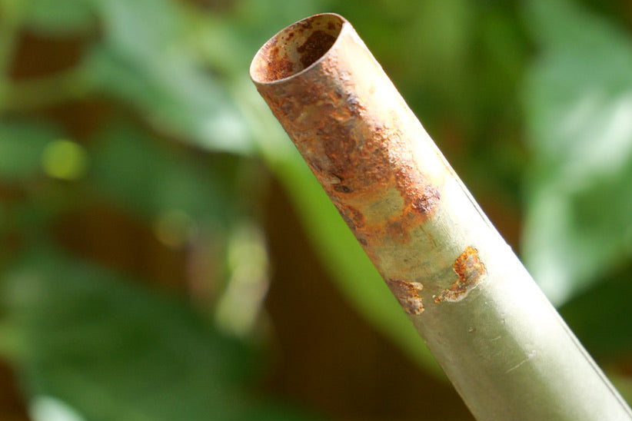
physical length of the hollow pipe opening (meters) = 0.018
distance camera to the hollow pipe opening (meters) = 0.229
